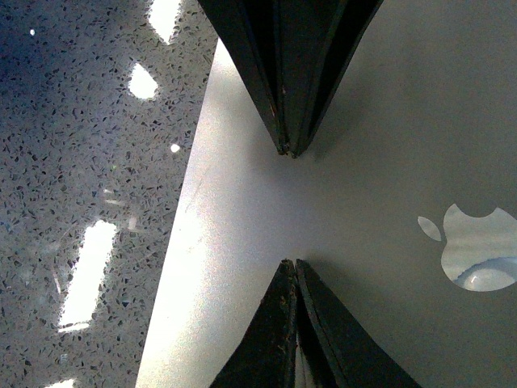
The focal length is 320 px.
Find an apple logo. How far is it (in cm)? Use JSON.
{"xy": [480, 250], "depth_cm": 10.7}
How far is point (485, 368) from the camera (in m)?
0.097
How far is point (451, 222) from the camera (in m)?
0.109
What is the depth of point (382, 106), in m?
0.120
